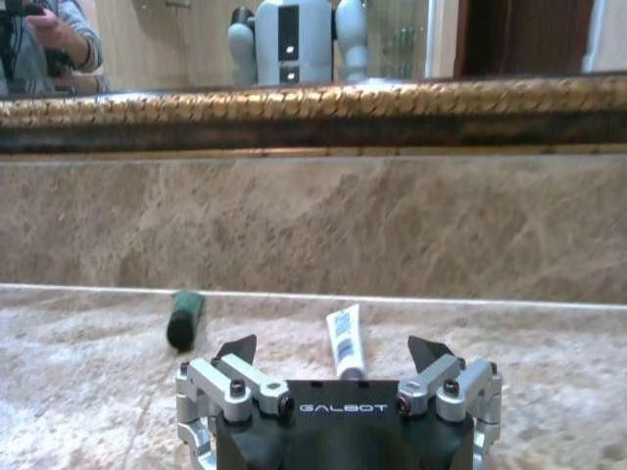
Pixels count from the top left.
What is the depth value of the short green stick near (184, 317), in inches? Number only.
11.6

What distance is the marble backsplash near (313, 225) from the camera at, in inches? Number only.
14.4

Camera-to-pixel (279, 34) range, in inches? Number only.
43.9

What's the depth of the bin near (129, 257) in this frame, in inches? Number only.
not in frame

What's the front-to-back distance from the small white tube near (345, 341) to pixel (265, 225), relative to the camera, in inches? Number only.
4.1

